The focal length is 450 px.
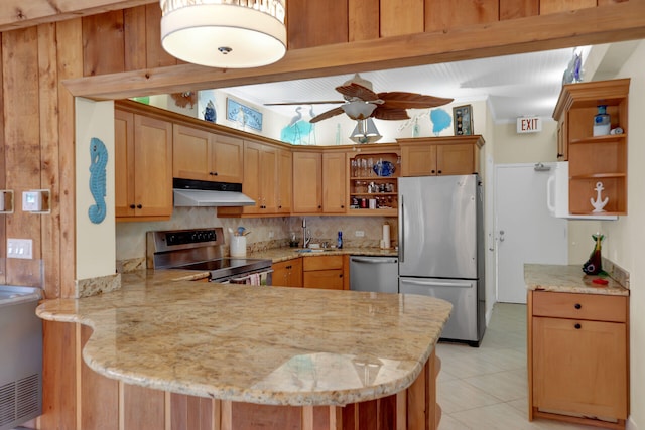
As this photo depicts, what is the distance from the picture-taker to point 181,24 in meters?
1.21

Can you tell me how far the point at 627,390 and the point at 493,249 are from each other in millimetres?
3693

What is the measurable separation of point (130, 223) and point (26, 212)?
1045mm

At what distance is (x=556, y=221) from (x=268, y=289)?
17.7 ft

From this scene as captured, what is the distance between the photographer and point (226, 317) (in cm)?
193

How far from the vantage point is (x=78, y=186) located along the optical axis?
2.41 metres

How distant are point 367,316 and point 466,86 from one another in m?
3.80

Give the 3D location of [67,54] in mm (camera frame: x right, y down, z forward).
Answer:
(-1387, -870, 2432)

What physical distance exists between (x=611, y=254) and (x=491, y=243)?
9.74 ft

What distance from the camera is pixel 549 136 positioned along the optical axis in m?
6.44

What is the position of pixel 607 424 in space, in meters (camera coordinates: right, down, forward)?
(1.83, 1.35, 2.88)

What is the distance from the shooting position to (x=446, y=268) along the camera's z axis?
4.73m

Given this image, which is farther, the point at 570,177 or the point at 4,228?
the point at 570,177

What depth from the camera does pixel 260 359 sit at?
1399 millimetres

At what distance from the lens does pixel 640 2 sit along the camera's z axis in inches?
57.0

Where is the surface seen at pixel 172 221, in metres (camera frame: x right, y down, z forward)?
(-1.35, 0.05, 4.04)

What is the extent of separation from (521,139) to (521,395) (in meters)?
4.19

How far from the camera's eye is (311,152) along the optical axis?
5.71 m

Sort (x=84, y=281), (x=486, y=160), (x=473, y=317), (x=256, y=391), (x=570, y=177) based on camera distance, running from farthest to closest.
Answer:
(x=486, y=160)
(x=473, y=317)
(x=570, y=177)
(x=84, y=281)
(x=256, y=391)

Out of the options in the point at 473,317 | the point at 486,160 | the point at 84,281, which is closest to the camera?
the point at 84,281

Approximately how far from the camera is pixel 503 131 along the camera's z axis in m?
6.61

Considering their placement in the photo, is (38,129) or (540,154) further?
(540,154)

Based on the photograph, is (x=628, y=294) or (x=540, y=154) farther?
(x=540, y=154)
